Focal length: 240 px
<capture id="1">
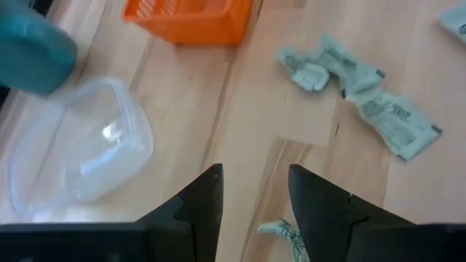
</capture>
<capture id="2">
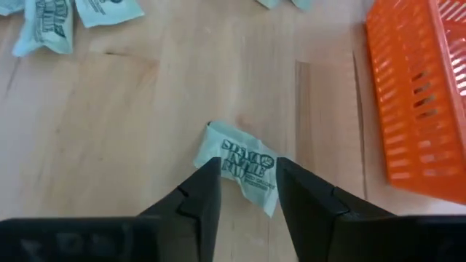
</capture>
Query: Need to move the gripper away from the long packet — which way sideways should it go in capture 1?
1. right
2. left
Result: 2
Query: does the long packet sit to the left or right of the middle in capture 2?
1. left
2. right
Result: 1
